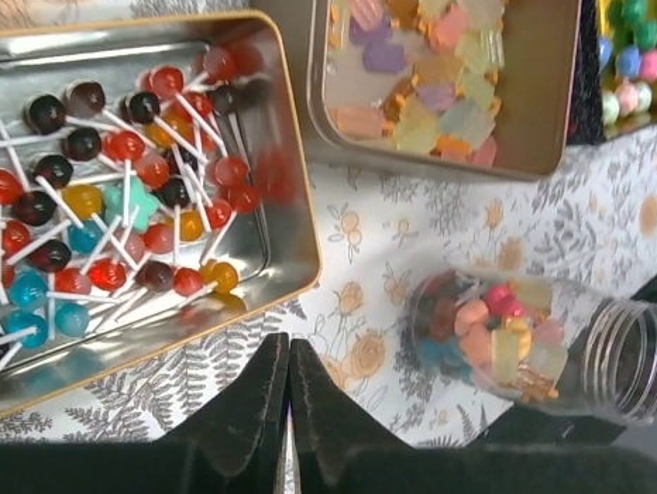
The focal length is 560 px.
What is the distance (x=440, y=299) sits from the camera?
0.333 m

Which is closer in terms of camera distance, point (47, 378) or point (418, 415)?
point (47, 378)

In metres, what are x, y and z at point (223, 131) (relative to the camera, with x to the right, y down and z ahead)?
(-0.049, -0.054, 0.261)

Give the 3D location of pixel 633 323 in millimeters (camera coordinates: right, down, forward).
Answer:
(151, 38, 280)

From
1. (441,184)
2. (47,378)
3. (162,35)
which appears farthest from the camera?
(441,184)

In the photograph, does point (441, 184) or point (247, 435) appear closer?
point (247, 435)

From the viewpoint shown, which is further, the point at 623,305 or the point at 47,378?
the point at 623,305

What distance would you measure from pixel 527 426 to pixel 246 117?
13.78 inches

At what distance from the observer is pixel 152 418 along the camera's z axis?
25.3 centimetres

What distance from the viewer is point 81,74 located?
0.729ft

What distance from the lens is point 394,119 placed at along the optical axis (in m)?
0.323

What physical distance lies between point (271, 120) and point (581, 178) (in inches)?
12.57

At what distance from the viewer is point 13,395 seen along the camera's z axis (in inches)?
7.52

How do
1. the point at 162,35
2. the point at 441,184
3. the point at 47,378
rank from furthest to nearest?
the point at 441,184
the point at 162,35
the point at 47,378

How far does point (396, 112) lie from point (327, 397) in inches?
9.91

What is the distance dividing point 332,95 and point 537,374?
0.182 metres

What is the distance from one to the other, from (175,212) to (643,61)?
422mm

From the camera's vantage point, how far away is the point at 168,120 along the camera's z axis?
9.25 inches

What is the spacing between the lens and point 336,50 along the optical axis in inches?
11.59

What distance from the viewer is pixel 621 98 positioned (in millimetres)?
457

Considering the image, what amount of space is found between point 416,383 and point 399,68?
0.196 metres

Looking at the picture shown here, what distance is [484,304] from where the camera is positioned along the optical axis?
31.7cm

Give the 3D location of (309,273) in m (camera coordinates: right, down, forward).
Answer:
(-0.009, 0.012, 0.247)
